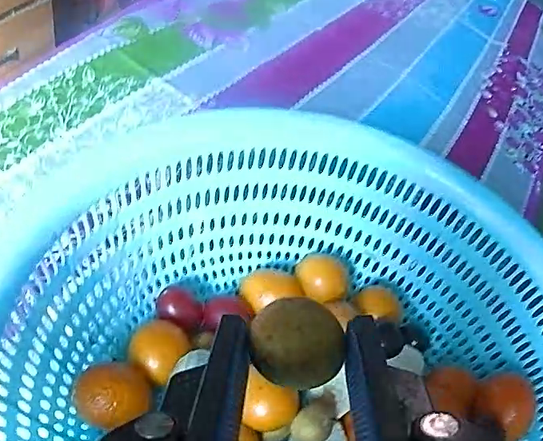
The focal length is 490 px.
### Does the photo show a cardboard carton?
No

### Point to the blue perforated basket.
(170, 220)

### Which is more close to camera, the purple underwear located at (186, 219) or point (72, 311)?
Not found

